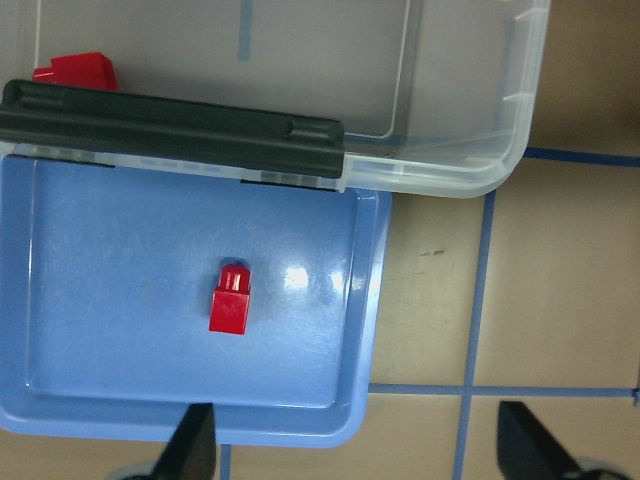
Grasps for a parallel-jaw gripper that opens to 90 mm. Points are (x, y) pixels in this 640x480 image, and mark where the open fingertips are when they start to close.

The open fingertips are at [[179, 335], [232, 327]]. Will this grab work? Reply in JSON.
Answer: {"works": false, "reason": "finger_hits_object"}

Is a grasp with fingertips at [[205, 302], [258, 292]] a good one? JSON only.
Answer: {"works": true}

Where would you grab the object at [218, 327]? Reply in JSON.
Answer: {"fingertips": [[203, 291], [262, 299]]}

